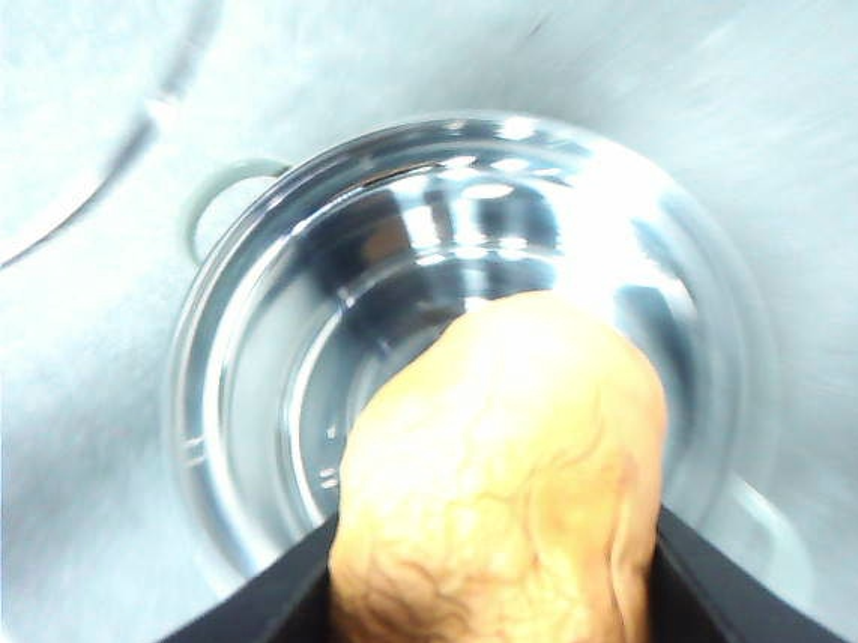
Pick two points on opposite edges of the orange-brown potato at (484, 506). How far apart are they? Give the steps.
Actual size: about 4.6 cm
Edge pixels: (340, 506), (658, 506)
Apparent size = 658 - 340 = 318 px
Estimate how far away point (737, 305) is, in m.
0.266
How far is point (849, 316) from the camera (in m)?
0.408
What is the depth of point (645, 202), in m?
0.282
